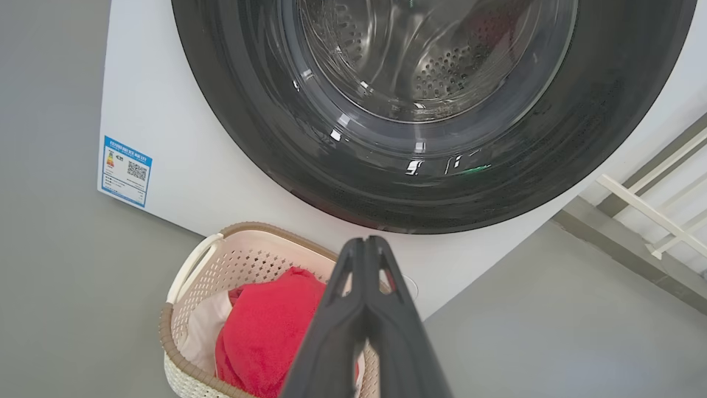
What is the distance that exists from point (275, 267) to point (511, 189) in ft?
1.064

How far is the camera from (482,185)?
0.391 m

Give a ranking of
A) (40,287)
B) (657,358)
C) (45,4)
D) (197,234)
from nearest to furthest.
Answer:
(40,287)
(197,234)
(45,4)
(657,358)

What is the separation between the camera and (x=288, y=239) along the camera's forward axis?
0.487m

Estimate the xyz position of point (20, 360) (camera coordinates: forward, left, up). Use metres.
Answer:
(0.374, 0.339, -0.165)

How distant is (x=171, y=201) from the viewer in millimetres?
516

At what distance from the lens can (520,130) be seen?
36.0cm

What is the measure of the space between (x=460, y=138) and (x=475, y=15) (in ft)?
0.436

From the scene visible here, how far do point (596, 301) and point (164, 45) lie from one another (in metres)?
1.228

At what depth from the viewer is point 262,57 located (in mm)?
356

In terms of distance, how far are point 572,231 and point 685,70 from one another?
1.105 metres

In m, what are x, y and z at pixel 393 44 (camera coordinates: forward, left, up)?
(0.376, -0.043, 0.166)

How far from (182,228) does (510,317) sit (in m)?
0.692

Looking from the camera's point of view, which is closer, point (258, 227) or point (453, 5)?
point (453, 5)

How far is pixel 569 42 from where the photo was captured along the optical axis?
307mm

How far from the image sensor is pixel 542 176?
0.369 m

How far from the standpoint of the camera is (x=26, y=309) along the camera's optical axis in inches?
16.00

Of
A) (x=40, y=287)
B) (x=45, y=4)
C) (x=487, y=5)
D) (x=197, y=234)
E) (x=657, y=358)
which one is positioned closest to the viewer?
(x=487, y=5)

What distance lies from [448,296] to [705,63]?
1.434ft

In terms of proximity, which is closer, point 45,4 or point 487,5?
point 487,5

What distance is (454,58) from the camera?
370mm

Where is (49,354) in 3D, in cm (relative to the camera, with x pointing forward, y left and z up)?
(39.0, 32.1, -16.4)

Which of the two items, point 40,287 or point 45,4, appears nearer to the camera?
point 40,287
